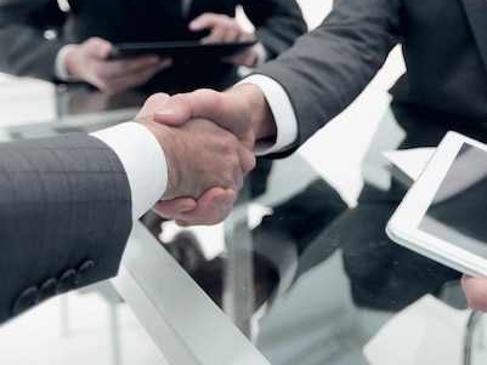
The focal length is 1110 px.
<question>If I'm looking through this camera, how far away is the white shirt cuff at 139,163? [cm]</question>
<answer>Its depth is about 111.8 cm.</answer>
